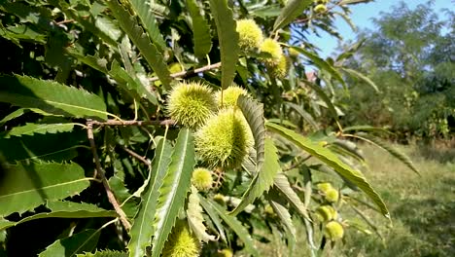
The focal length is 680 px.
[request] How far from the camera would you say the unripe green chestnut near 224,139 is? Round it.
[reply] Somewhere near 0.72 m.
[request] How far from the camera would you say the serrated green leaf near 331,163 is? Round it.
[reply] Somewhere near 0.65 m.
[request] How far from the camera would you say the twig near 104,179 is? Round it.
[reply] Somewhere near 0.74 m.
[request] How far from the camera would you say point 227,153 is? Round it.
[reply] Somewhere near 0.71 m.
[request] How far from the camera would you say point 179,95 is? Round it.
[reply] Somewhere near 0.77 m.
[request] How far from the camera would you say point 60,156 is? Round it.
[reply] Somewhere near 0.78 m.
